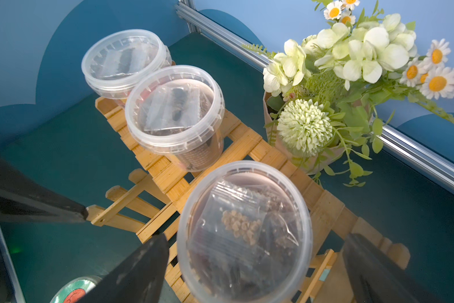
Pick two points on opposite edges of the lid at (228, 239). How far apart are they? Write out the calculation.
Physical span ≈ 6.5 cm
Edge pixels: (177, 241), (312, 237)
Apparent span = √((312 − 177)² + (241 − 237)²) = 135 px
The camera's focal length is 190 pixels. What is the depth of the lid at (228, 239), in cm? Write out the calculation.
Distance from the camera = focal length × physical span ÷ apparent span = 190 × 6.5 ÷ 135 = 9.1 cm
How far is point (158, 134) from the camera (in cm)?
13.0
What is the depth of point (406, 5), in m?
0.310
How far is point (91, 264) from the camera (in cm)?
38.4
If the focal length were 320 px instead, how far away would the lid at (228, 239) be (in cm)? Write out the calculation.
Distance from the camera = focal length × physical span ÷ apparent span = 320 × 6.5 ÷ 135 = 15.4 cm
